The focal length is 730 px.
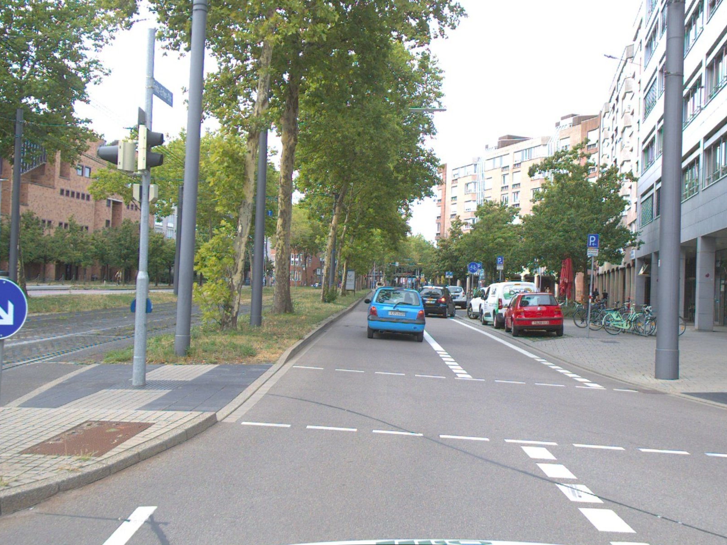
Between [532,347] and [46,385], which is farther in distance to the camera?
[532,347]

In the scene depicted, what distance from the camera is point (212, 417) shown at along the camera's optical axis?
301 inches

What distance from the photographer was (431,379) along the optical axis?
40.3 feet

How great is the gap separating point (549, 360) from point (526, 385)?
17.1 ft

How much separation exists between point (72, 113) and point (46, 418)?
28431 mm

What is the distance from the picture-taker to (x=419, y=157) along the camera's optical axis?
45.4 meters

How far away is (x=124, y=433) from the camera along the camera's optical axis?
6880mm

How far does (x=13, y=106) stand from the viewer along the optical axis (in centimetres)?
2853

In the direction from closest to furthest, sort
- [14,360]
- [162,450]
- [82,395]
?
1. [162,450]
2. [82,395]
3. [14,360]

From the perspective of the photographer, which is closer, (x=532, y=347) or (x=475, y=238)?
(x=532, y=347)

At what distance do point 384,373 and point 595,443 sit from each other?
18.0 feet

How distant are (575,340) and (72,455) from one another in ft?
60.4

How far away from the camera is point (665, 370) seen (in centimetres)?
1410

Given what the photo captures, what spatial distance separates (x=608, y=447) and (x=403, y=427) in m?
2.19

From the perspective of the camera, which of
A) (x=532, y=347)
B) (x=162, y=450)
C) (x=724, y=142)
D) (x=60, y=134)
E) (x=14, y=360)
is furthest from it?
(x=60, y=134)

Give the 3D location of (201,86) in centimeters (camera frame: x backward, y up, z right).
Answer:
(-1326, 319, -290)

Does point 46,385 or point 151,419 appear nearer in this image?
point 151,419

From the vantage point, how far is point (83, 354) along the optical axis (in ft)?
49.0

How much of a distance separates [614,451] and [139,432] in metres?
4.72

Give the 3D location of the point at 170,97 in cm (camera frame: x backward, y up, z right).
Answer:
(-1098, 247, -285)

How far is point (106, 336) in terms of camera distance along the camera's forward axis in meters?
19.1

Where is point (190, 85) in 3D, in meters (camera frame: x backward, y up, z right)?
(-13.19, 3.18, -3.08)

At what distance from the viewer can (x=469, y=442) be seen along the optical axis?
24.6ft
